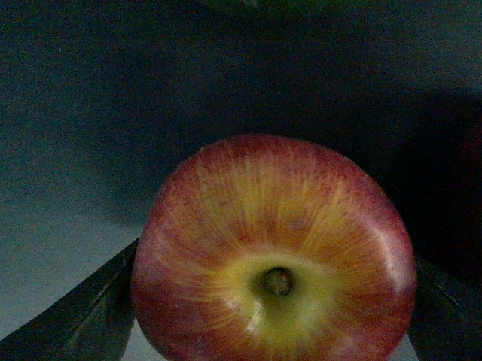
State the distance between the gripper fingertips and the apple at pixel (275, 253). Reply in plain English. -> The straight-line distance between the gripper tips and the apple at pixel (275, 253) is 0.034 m.
